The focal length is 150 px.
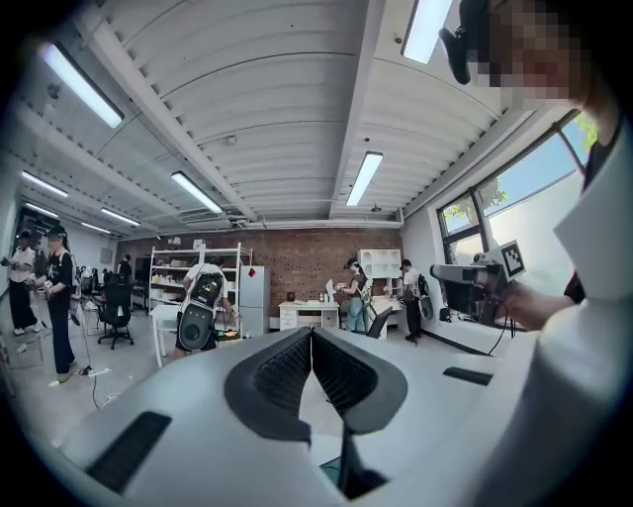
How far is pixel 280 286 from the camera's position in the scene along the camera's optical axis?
11.088ft

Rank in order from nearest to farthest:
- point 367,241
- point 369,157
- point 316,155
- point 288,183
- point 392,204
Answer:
point 369,157, point 316,155, point 288,183, point 392,204, point 367,241

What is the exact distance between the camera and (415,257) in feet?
9.901

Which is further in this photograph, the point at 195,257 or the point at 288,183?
the point at 195,257

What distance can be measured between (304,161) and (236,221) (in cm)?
213.9

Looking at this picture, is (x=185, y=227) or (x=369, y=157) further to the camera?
(x=185, y=227)

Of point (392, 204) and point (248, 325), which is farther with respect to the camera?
point (392, 204)

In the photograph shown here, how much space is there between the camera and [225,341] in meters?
1.742

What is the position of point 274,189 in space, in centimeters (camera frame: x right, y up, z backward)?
(-70.1, 119.2, -258.1)

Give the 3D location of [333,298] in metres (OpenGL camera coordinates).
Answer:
(0.486, -1.017, -3.326)

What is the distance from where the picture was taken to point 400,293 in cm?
305.8

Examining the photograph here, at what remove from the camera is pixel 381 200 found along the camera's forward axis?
293.6 cm

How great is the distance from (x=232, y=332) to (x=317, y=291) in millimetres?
1983

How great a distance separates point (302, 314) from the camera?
3.157 meters

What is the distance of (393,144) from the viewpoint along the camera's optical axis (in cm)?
150.4

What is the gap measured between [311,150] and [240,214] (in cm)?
237.9

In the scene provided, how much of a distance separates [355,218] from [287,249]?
6.354 ft

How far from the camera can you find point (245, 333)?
2626 mm

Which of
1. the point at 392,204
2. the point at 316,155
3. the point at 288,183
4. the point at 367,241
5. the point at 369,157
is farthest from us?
the point at 367,241

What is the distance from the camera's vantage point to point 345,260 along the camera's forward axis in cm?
349.8

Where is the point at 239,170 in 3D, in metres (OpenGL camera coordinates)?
(-1.119, 1.287, -1.996)

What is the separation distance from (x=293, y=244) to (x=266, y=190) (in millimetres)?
1400

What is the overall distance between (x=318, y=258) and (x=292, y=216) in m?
1.305
